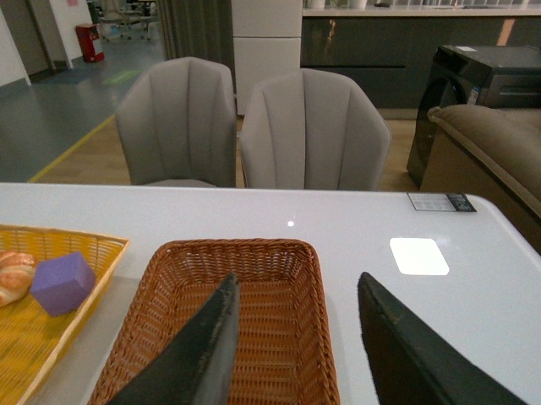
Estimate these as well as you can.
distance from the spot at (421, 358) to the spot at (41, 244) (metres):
0.651
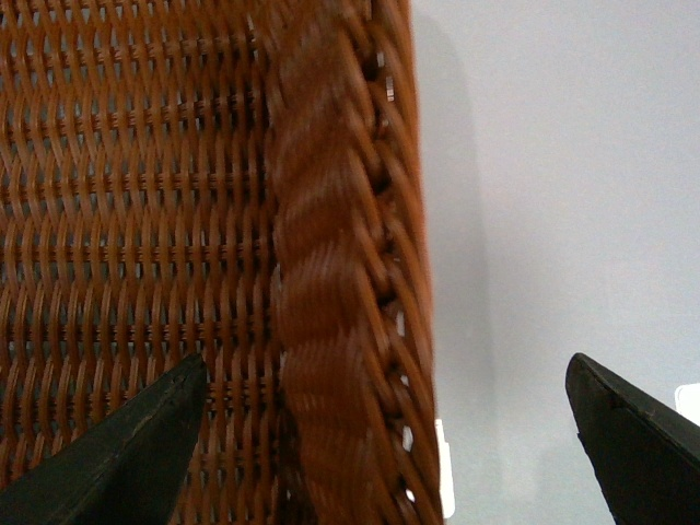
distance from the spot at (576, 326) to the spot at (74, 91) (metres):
0.192
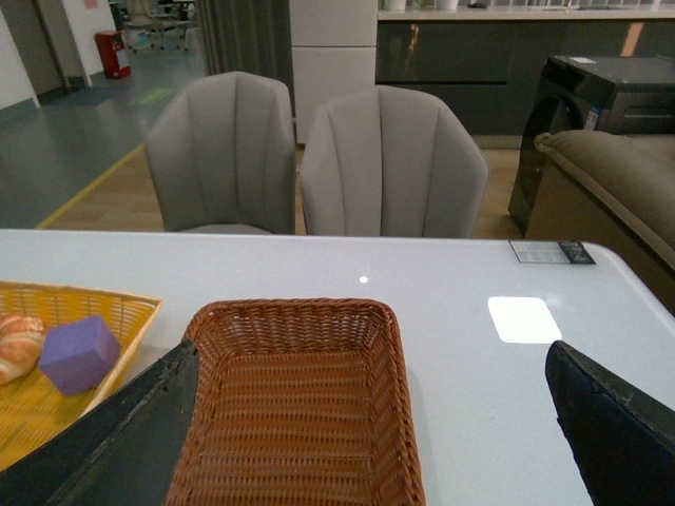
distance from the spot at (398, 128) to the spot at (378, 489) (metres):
0.850
